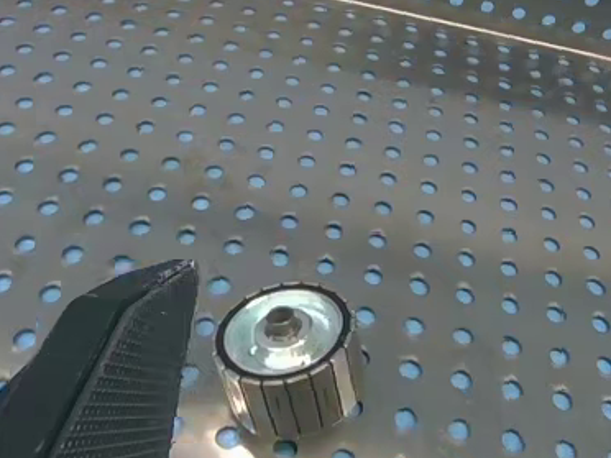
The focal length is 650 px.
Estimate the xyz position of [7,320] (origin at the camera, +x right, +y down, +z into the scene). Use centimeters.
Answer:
(-8.8, 2.7, 19.8)

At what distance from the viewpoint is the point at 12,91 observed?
0.263m

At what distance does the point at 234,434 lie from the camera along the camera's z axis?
0.184m

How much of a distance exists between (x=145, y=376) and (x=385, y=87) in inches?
9.17

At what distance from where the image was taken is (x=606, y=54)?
12.95 inches

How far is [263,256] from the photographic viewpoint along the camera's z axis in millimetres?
226

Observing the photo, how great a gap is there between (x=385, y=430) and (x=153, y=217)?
10.8cm

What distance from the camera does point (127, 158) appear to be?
0.823ft

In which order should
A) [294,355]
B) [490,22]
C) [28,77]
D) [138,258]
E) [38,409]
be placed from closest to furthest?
[38,409] < [294,355] < [138,258] < [28,77] < [490,22]

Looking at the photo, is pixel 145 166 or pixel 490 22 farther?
pixel 490 22

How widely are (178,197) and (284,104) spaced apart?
70 millimetres

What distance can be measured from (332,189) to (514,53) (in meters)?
0.143

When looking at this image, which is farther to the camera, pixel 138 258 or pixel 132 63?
pixel 132 63

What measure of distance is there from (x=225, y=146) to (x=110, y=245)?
6.4cm

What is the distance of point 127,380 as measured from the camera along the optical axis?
0.076 metres

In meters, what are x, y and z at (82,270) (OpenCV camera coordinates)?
(-0.071, 0.013, 0.214)

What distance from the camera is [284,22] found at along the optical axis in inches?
12.37

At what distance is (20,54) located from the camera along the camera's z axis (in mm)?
276

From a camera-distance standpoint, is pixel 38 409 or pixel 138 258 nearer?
pixel 38 409

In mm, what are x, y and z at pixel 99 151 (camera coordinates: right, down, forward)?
(-77, -29, 249)

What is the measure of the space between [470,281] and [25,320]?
145mm

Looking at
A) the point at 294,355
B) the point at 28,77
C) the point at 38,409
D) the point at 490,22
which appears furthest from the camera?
the point at 490,22

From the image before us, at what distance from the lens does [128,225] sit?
228 millimetres
